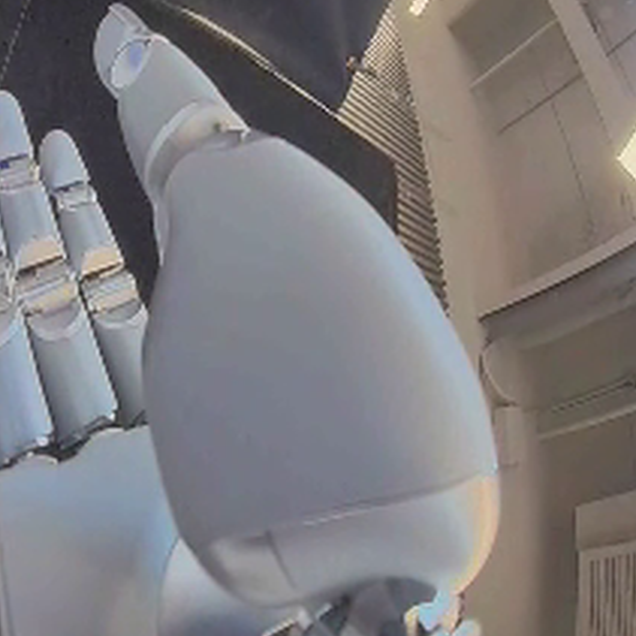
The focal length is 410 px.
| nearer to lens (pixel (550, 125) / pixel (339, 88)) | pixel (339, 88) |
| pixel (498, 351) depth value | 1.81 m |
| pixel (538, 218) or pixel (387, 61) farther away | pixel (538, 218) |
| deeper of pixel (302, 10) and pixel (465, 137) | pixel (465, 137) |
